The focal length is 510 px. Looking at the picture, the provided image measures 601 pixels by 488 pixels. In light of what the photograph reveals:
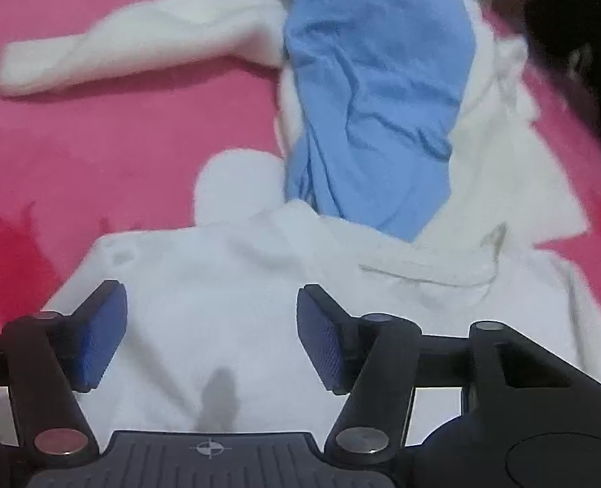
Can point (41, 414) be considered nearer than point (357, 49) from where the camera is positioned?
Yes

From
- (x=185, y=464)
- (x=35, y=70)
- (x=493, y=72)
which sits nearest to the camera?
(x=185, y=464)

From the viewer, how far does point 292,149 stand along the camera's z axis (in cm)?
30.3

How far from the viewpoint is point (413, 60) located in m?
0.373

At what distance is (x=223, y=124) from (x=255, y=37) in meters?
0.069

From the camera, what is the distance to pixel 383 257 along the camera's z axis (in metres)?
0.271

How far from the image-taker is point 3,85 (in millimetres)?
221

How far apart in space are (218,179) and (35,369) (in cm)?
20.0

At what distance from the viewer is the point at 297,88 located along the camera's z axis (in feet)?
1.066

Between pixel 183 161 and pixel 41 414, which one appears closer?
pixel 41 414

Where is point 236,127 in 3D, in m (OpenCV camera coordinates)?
(-0.038, -0.070, 0.298)

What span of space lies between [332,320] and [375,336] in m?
0.014

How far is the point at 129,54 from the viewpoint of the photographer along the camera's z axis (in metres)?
0.255

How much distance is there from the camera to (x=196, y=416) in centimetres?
18.0

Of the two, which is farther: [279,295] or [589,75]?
[589,75]

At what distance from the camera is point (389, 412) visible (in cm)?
7.3

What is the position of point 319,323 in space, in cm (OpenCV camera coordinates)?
(0.5, 1.9, 11.9)

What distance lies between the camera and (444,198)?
1.146ft

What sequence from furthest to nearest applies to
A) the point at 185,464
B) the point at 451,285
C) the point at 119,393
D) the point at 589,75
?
1. the point at 589,75
2. the point at 451,285
3. the point at 119,393
4. the point at 185,464

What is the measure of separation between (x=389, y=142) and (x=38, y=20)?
0.240 metres

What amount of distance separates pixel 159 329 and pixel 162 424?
0.038m

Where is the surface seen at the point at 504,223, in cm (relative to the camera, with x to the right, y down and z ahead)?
(15.9, -1.1, 37.3)

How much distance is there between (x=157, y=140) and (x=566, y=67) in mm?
819
